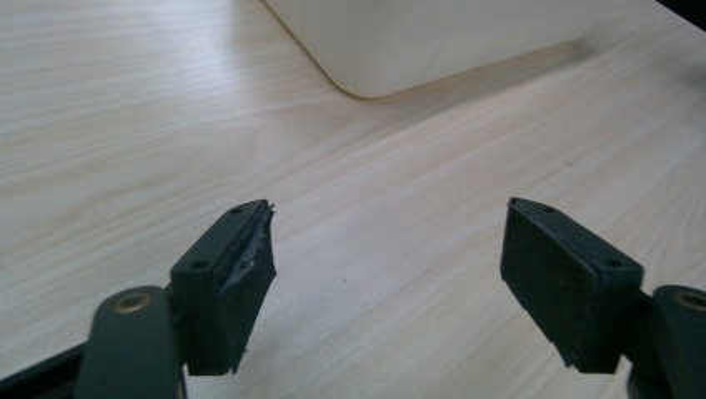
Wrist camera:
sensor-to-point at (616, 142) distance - 262mm
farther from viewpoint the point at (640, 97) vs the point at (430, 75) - The point at (640, 97)
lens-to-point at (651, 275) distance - 200mm
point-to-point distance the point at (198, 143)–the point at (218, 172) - 20mm
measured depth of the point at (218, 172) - 174mm
